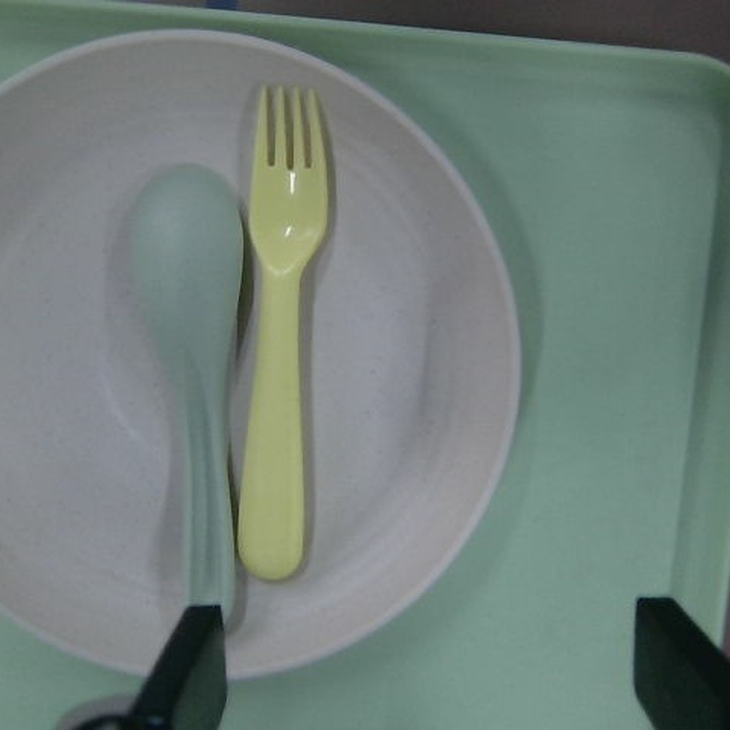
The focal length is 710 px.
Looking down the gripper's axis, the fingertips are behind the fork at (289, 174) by 78 millimeters.
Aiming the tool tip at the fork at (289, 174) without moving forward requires 39 millimeters to the left and 112 millimeters up.
